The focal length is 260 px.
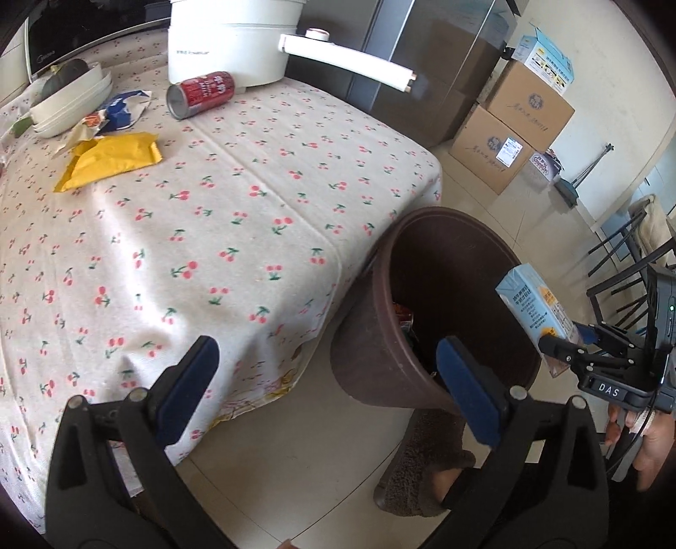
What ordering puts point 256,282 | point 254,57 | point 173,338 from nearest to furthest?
1. point 173,338
2. point 256,282
3. point 254,57

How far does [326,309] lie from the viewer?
0.777 feet

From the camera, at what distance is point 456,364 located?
0.09m

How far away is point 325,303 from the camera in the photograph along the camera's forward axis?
217 millimetres

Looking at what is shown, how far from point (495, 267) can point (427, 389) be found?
243 mm

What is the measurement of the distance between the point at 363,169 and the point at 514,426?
26.1 centimetres

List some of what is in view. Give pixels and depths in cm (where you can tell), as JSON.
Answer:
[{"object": "grey fridge", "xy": [423, 63], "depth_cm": 43.4}, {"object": "bin", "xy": [363, 359], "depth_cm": 30.0}, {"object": "white electric pot", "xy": [233, 42]}, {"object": "chair", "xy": [634, 262]}, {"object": "carton", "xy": [532, 304], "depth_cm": 18.6}, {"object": "red can", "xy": [201, 93], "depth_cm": 23.9}]

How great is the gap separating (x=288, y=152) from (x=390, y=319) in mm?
192

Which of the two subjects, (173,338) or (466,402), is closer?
(466,402)

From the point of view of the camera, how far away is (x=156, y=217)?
168mm

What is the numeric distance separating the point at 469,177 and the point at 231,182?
43.40 inches

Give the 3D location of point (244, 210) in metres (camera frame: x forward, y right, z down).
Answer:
(0.189, -0.063, -0.042)

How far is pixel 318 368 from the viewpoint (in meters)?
0.45

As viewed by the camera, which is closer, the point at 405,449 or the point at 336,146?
the point at 336,146

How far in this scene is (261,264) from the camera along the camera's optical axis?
167 mm

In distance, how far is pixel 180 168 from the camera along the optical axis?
0.20 meters

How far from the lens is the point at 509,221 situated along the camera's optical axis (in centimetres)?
91.2

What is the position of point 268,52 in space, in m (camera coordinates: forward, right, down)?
(0.288, -0.088, -0.324)
